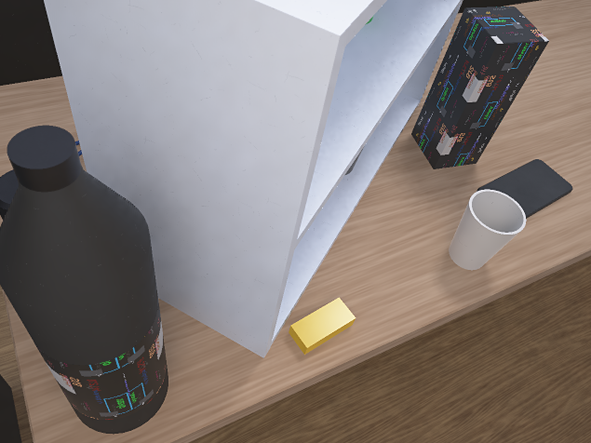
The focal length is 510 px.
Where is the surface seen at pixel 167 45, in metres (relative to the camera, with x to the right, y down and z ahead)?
(-0.073, -0.101, 0.292)

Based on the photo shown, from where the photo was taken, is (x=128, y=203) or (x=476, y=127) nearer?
(x=128, y=203)

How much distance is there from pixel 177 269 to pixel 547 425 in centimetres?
145.8

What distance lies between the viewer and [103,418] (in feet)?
1.381

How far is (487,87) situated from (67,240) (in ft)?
1.778

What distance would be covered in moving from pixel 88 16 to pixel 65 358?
0.215 metres

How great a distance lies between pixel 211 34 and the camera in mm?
272

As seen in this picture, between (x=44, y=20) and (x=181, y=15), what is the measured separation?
0.643m

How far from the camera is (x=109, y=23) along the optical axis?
0.993 feet

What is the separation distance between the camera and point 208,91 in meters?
0.301

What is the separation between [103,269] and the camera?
27.8cm

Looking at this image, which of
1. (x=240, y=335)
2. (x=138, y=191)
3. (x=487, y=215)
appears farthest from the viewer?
(x=487, y=215)

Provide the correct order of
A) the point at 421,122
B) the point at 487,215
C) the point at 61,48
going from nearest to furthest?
the point at 61,48
the point at 487,215
the point at 421,122

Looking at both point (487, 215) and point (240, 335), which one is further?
point (487, 215)

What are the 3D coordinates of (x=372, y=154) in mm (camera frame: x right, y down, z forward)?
(110, -96, 719)

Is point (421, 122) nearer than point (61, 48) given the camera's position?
No

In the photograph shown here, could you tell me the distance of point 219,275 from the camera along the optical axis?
0.446 metres

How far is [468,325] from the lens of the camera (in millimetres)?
1687

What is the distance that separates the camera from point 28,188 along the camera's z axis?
24.5cm

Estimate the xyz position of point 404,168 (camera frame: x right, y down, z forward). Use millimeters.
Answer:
(156, -75, 728)

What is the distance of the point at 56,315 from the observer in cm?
28.2

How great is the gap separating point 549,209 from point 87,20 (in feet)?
2.116

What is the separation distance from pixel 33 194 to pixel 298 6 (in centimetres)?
15.9
